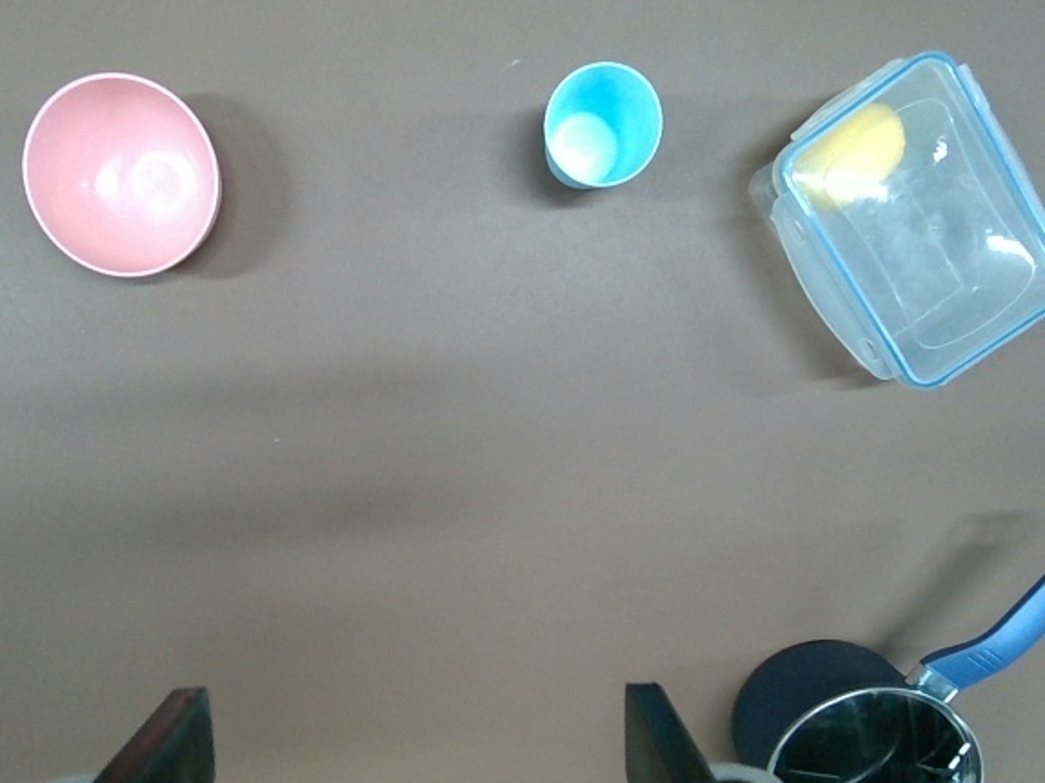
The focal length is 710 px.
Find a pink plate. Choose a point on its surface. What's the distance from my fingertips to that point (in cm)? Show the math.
Where the fingertips would meet: at (421, 694), depth: about 16.4 cm
Pink plate: at (122, 177), depth: about 52.3 cm
Forward = object depth - fingertip depth = 52.3 - 16.4 = 35.9 cm
Right of the fingertips: about -24.8 cm
Down from the fingertips: about -25.6 cm
Straight-line distance = sqrt(forward^2 + right^2 + down^2) = sqrt(35.9^2 + (-24.8)^2 + (-25.6)^2) = 50.6 cm
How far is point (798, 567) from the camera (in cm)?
59.7
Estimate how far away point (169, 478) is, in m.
0.584
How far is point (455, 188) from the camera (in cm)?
53.5
